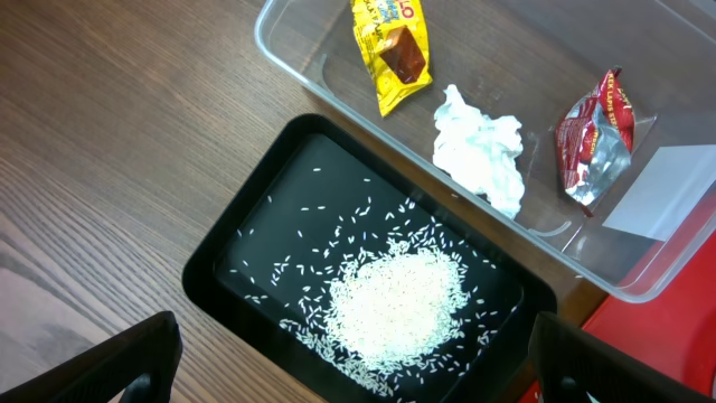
**How far to go forward till I'm level with the yellow wrapper at pixel 382,16 (centimetres)? No need to be exact. Spell it out.**
Twenty-three centimetres.

**How far should the end effector advance along its axis to be level with the red wrapper at pixel 595,129 (centimetres)? No need to be exact. Spell it out.**
Twenty centimetres.

**what is distance of the black tray at pixel 250,242 to the camera
Measure in centimetres. No need to be exact. Spell it out.**
Thirty-three centimetres.

**Side of the black tray at pixel 250,242 with respect to the end effector: left or right?**
Left.

**Is the red wrapper at pixel 595,129 to the gripper's left or to its right?**
Right.

**Which vertical way does the arm shift, in its camera's picture, to aim straight at the yellow wrapper at pixel 382,16?**
Up.

**Relative to the TCP, is the yellow wrapper at pixel 382,16 off to the right?**
Yep.

